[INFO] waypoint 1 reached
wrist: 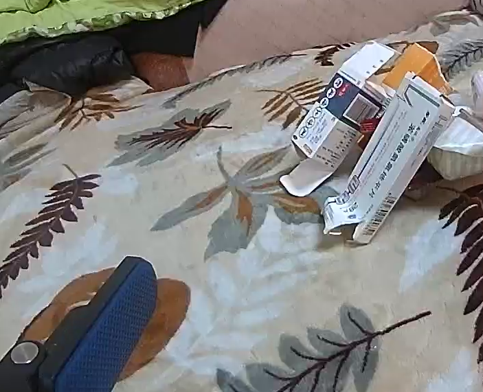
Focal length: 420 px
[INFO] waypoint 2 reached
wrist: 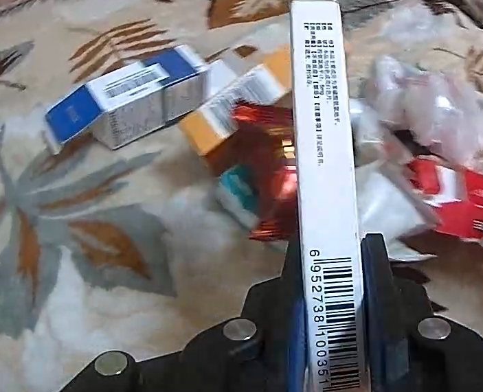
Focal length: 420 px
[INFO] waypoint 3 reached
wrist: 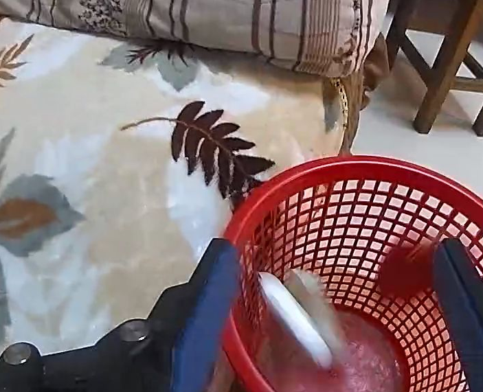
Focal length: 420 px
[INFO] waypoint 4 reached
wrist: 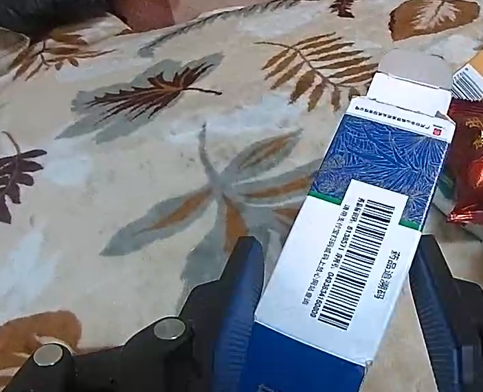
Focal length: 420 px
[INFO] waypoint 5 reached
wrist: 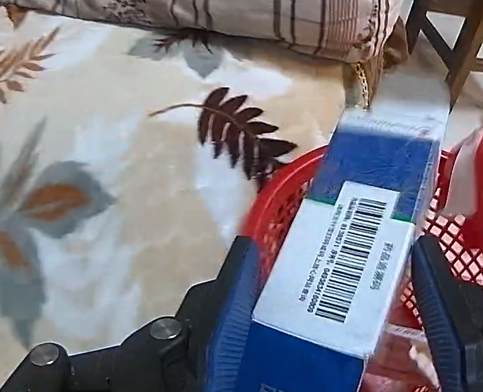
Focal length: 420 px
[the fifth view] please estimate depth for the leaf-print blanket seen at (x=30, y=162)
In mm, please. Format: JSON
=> {"answer_mm": 289}
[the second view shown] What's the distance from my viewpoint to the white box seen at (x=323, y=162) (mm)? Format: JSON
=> {"answer_mm": 101}
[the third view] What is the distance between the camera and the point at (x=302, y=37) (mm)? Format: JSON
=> {"answer_mm": 329}
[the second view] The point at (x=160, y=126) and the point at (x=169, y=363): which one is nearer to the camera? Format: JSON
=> {"answer": "point at (x=169, y=363)"}
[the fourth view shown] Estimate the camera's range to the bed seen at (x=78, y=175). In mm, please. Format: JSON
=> {"answer_mm": 299}
